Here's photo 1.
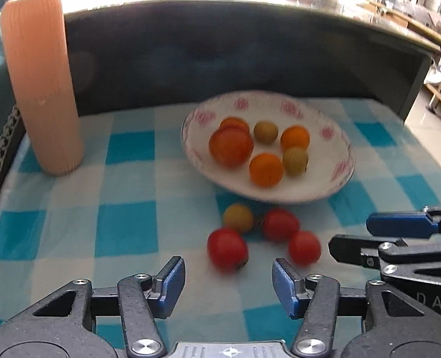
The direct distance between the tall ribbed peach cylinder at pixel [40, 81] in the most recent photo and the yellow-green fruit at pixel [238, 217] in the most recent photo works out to 21.1 cm.
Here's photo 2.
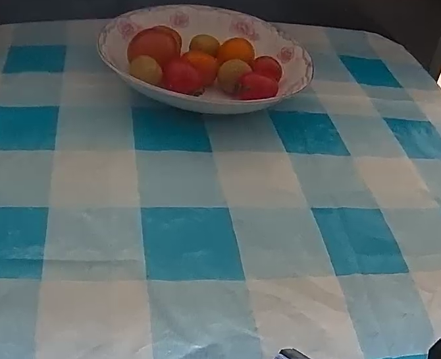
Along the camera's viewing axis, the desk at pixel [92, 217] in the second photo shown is 29.1 cm out.
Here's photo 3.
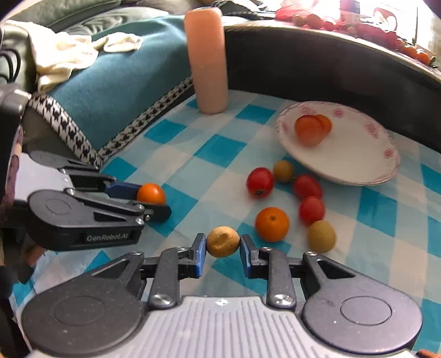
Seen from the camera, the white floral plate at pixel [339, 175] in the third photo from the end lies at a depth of 26.4 cm.
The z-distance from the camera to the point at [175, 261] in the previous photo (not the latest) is 27.6 cm.
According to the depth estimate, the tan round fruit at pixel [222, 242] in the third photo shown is 13.4 cm from the camera.
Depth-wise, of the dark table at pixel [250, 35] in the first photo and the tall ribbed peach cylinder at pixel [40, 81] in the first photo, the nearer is the tall ribbed peach cylinder.
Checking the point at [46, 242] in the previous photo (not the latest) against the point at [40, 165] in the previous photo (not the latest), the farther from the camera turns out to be the point at [40, 165] in the previous photo (not the latest).
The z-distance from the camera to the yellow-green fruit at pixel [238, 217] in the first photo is 23.0 cm.
